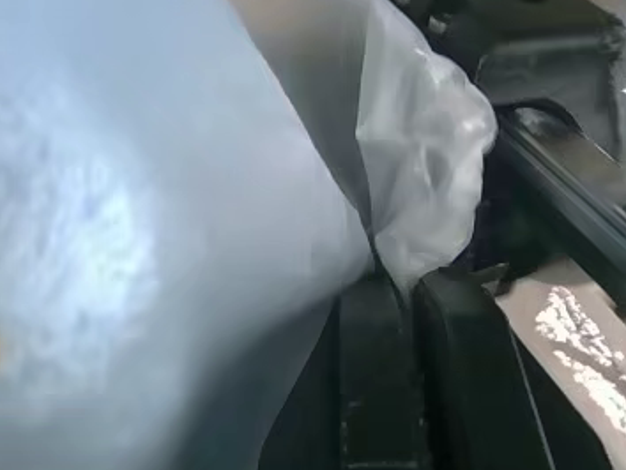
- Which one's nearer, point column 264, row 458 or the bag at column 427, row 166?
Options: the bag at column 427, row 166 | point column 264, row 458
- point column 264, row 458
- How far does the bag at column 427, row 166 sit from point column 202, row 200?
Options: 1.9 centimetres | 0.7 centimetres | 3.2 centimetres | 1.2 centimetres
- 3.2 centimetres
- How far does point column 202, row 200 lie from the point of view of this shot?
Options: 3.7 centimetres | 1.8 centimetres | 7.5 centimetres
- 7.5 centimetres
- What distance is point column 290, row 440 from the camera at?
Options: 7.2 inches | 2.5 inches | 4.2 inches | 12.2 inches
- 2.5 inches
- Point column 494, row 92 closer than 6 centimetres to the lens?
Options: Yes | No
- No
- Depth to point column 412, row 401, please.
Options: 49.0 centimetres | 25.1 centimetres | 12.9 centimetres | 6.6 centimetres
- 6.6 centimetres
